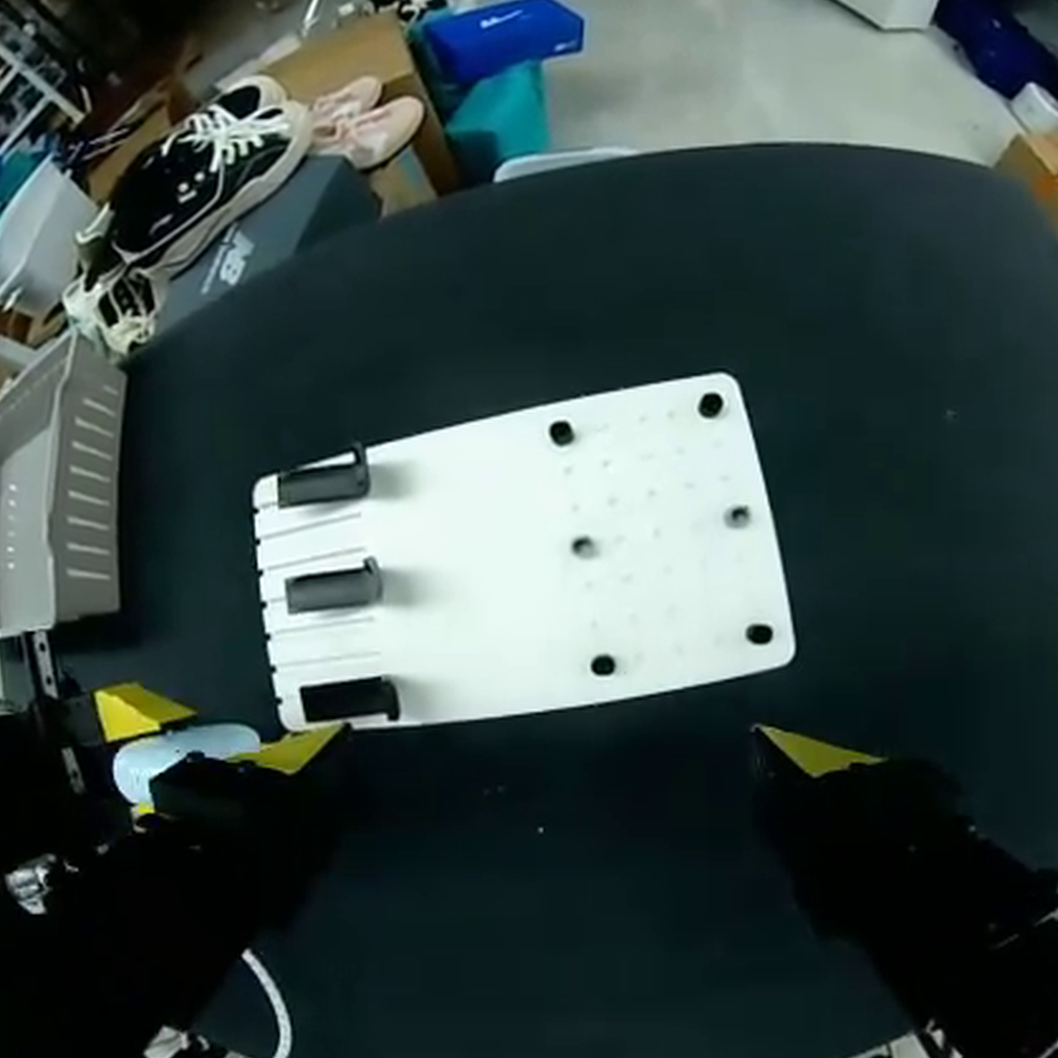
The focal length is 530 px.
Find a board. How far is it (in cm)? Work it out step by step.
Position in the image: (521, 551)
Endpoints: (489, 419), (544, 709)
Size in the image = √((544 − 489)² + (709 − 419)²) = 295 px
Real size ≈ 15.8 cm
Distance from the camera = focal length × real size / size in the image = 530 × 15.8 / 295 = 28.4 cm
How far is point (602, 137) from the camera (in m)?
1.138
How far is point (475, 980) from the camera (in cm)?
25.9
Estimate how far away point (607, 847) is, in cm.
26.0
